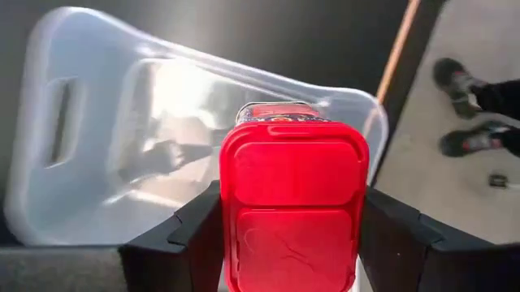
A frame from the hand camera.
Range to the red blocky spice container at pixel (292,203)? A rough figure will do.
It's about 9 centimeters away.

